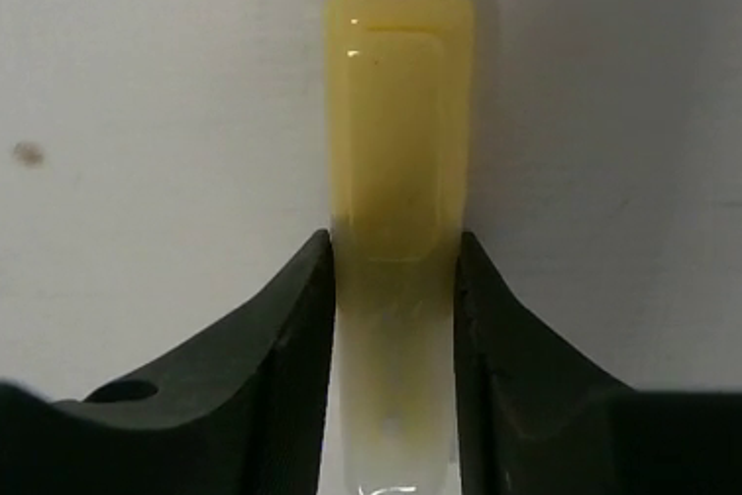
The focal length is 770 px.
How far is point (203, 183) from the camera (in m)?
0.151
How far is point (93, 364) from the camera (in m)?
0.189
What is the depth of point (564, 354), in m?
0.089
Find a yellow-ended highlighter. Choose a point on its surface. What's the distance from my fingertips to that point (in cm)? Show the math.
Where the fingertips would meet: at (397, 248), depth ~ 14.9 cm
Yellow-ended highlighter: at (397, 32), depth ~ 11.6 cm
Ahead = object depth - fingertip depth = 11.6 - 14.9 = -3.3 cm
Right of the fingertips ~ 0.1 cm
Down from the fingertips ~ -3.6 cm
Total distance = sqrt(ahead**2 + right**2 + down**2) = sqrt((-3.3)**2 + 0.1**2 + (-3.6)**2) = 4.9 cm
